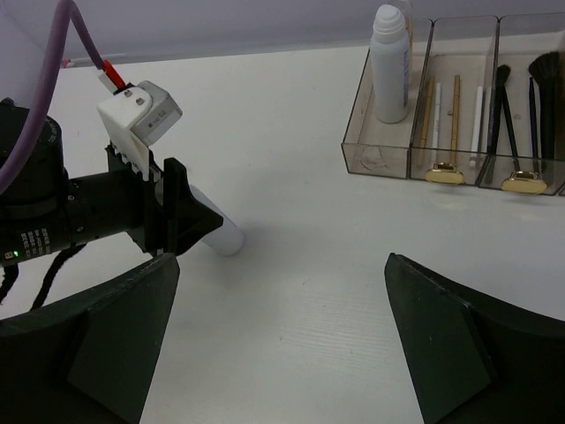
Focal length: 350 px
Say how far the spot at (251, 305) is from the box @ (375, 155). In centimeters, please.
23.6 centimeters
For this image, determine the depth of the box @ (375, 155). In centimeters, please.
41.6 centimeters
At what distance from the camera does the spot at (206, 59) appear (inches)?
26.7 inches
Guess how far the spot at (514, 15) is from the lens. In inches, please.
19.8 inches
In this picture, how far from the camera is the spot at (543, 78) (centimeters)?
44.0 centimeters
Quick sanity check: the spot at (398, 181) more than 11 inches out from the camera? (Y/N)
Y
